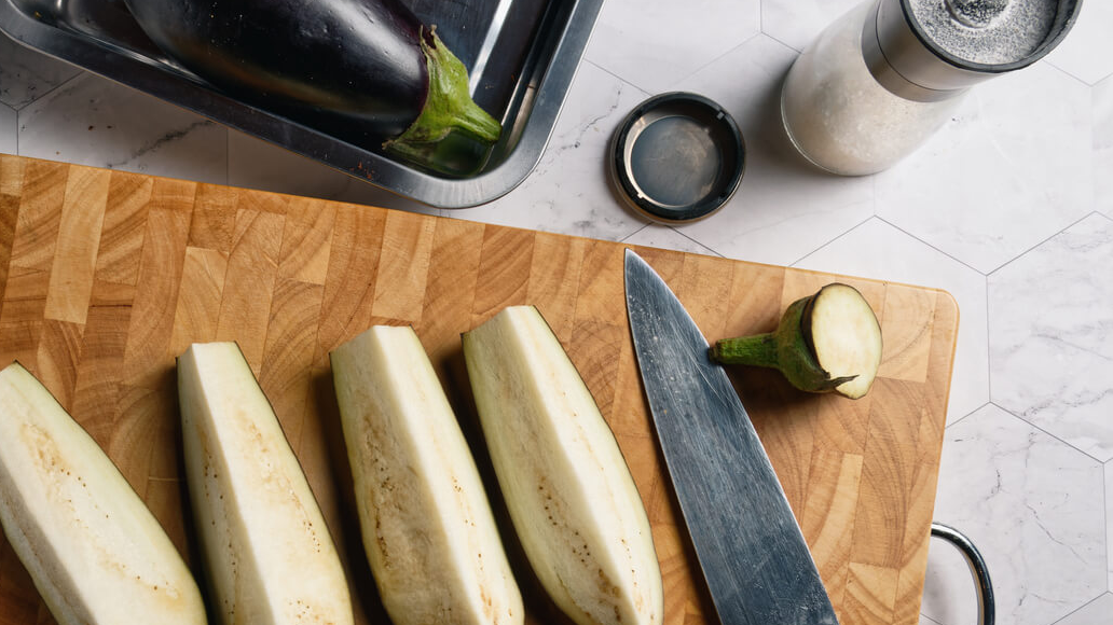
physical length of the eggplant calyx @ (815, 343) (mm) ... 72
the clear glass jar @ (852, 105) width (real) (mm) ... 64
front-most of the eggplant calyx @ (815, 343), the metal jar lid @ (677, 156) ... eggplant calyx
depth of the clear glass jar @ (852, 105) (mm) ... 454
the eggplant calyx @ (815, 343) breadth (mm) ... 40
